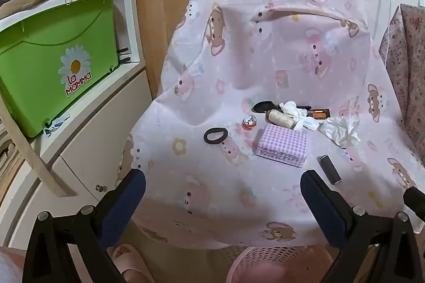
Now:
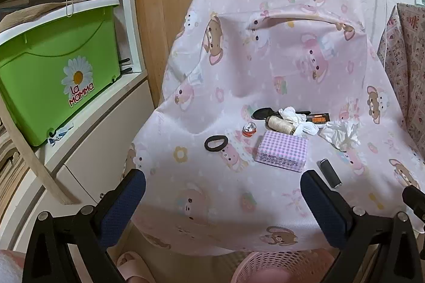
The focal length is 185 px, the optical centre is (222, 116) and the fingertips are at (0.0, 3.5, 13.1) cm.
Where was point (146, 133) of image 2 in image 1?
[145, 124]
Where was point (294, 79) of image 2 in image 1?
[296, 74]
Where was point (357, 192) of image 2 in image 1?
[357, 190]
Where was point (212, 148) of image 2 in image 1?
[211, 141]
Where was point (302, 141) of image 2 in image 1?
[303, 136]
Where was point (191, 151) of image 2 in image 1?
[190, 143]
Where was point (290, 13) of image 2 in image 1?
[295, 7]
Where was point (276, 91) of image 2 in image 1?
[278, 85]
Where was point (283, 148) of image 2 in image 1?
[284, 142]
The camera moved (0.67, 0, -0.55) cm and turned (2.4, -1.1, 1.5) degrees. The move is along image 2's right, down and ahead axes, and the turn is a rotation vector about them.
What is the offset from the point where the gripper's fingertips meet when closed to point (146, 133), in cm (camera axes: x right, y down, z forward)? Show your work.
Match in image 1: (145, 124)
Lens distortion: small
Without the rotation = (145, 124) rotated by (-2.4, 1.1, -1.5) degrees = (149, 134)
Shift in x = 149 − 146 = 3 px, too small to triangulate
Depth by eye ≈ 29.4 cm
Right of the camera ≈ -12.7 cm
Down from the camera ≈ 2.9 cm
From the fingertips = (right, down, depth) − fingertips = (-12.7, 2.9, 29.4) − (0.0, 3.5, 13.1) = (-12.7, -0.6, 16.3) cm
Is that point where the fingertips would close? no
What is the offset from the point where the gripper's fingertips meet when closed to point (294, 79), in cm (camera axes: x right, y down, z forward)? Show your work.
Match in image 1: (296, 74)
Lens distortion: small
Without the rotation = (296, 74) rotated by (-2.4, 1.1, -1.5) degrees = (298, 80)
Shift in x = 298 − 294 = 4 px, too small to triangulate
Depth by eye ≈ 30.4 cm
Right of the camera ≈ 12.7 cm
Down from the camera ≈ -6.5 cm
From the fingertips = (right, down, depth) − fingertips = (12.7, -6.5, 30.4) − (0.0, 3.5, 13.1) = (12.7, -10.0, 17.3) cm
Is that point where the fingertips would close? no
